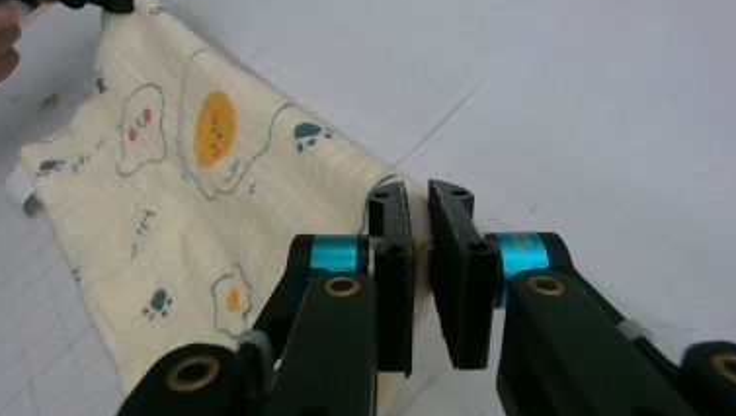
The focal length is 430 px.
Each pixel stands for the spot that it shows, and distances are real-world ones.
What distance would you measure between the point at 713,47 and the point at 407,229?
0.558 feet

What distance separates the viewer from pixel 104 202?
0.254 metres

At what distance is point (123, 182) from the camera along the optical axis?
25.5 cm

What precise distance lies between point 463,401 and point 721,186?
114 millimetres

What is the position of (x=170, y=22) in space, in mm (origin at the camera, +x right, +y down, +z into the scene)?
(-112, -106, 240)

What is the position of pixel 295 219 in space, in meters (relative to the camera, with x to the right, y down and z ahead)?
(-0.029, 0.005, 0.174)

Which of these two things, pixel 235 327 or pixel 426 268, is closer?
pixel 426 268

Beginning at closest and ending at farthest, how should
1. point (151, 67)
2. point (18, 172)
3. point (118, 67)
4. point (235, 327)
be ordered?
point (235, 327), point (151, 67), point (118, 67), point (18, 172)

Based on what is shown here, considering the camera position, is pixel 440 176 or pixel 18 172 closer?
pixel 440 176

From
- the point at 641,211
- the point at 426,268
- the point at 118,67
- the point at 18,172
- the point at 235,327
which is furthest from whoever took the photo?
the point at 18,172

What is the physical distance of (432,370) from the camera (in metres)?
0.147

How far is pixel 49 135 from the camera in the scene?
31.1 cm

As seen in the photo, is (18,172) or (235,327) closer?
(235,327)

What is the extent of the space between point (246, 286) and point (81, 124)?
207mm

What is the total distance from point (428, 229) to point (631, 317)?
0.081 m

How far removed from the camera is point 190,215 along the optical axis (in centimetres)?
22.1

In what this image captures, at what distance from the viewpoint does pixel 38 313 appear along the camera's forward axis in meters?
0.226

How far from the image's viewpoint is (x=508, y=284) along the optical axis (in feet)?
0.237

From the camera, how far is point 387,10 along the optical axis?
0.820 feet

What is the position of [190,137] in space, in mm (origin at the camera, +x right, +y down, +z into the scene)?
(-95, -38, 226)

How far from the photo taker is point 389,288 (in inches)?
3.04

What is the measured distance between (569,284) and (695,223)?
10.4 centimetres

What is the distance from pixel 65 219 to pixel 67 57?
199mm
